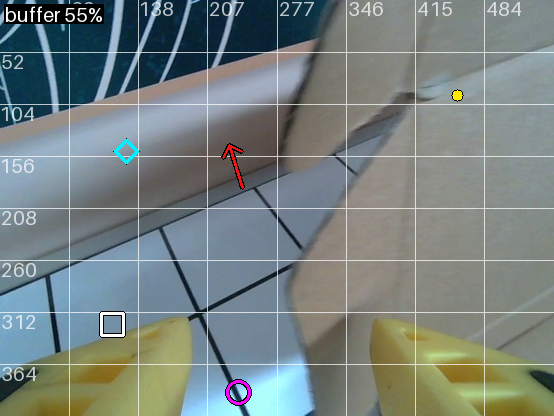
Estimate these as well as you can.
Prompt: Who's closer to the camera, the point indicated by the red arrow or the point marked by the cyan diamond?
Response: the point marked by the cyan diamond

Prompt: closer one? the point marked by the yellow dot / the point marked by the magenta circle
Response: the point marked by the yellow dot

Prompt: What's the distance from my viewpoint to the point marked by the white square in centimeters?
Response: 25.9 centimeters

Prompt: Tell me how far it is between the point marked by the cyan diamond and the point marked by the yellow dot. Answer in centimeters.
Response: 28.0 centimeters

